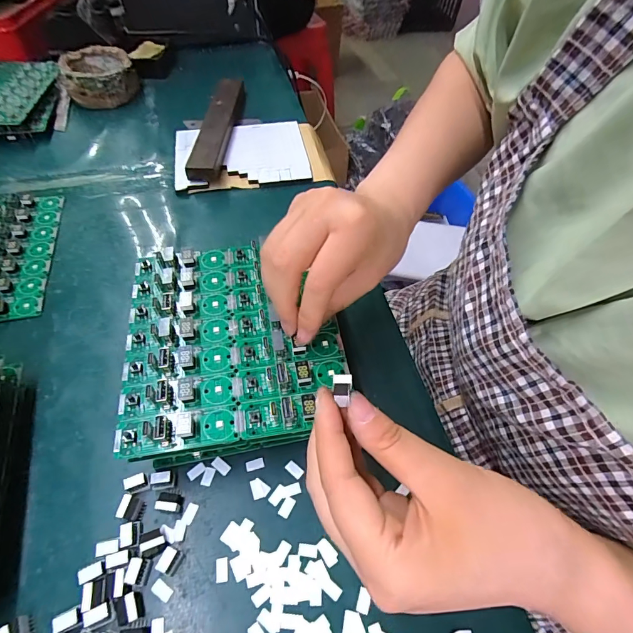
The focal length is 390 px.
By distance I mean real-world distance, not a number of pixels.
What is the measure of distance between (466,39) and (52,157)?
1.402 feet

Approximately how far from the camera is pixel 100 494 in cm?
23.3

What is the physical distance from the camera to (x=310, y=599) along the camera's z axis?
0.208m

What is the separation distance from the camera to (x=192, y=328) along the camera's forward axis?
10.13 inches

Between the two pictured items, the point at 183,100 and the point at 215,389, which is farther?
the point at 183,100

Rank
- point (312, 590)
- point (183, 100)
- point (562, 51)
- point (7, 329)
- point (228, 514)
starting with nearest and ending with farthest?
point (562, 51) < point (312, 590) < point (228, 514) < point (7, 329) < point (183, 100)

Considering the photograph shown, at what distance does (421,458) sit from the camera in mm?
161

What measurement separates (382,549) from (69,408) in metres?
0.231

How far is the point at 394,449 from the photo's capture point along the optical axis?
0.164m

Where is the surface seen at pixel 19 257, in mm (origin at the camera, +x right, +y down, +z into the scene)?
(-260, -52, 337)

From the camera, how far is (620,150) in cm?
16.5

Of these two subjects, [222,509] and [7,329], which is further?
[7,329]

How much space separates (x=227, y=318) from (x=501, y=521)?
189 mm

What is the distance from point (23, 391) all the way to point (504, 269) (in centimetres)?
30.8

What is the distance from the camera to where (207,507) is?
23.3 centimetres

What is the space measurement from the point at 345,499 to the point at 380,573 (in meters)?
0.027

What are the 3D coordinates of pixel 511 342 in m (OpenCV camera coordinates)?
(0.094, 0.013, 0.189)

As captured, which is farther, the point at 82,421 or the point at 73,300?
the point at 73,300

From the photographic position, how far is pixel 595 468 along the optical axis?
179mm

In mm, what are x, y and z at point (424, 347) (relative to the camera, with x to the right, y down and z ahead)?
(95, 27, 345)

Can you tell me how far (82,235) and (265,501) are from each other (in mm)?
294

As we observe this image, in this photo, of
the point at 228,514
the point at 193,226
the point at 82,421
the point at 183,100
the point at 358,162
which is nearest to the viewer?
the point at 228,514

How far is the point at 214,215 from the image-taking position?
38.4 centimetres
